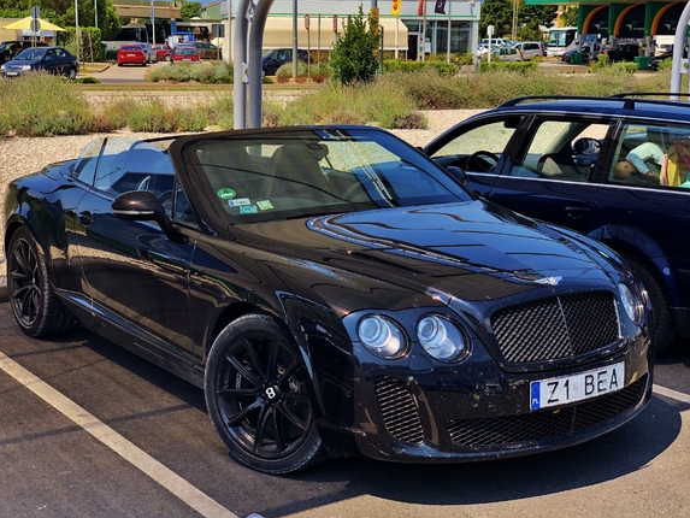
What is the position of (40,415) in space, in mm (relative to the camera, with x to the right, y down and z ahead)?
(-1655, 847, 5503)

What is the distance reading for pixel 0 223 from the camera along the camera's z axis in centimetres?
1070

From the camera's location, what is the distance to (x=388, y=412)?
4.17 meters

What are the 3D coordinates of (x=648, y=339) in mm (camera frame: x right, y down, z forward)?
(1443, 381, 4825)

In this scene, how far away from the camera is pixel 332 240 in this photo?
4.91 meters

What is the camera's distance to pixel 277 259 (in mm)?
4765

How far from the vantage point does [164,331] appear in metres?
5.38

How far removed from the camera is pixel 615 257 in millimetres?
5246

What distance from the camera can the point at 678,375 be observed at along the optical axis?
251 inches

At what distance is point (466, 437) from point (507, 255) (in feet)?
3.09

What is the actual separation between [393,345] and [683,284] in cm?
288

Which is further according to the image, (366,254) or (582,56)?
(582,56)

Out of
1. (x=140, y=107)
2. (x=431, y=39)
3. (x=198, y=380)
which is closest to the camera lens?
(x=198, y=380)

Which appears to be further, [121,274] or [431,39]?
[431,39]

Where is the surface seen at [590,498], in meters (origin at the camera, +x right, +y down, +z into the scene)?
(1.07, 1.05, 4.44)

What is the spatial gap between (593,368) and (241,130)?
8.62 ft

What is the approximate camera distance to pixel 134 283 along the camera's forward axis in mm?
5606

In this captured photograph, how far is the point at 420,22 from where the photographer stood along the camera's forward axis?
2697 inches

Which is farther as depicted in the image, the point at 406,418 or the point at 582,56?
the point at 582,56

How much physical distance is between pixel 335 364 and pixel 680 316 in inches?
119

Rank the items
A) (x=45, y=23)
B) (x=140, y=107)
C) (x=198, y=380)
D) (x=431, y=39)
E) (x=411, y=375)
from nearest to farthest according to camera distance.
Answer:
(x=411, y=375), (x=198, y=380), (x=140, y=107), (x=45, y=23), (x=431, y=39)

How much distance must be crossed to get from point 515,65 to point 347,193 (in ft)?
144

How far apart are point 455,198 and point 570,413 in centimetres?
187
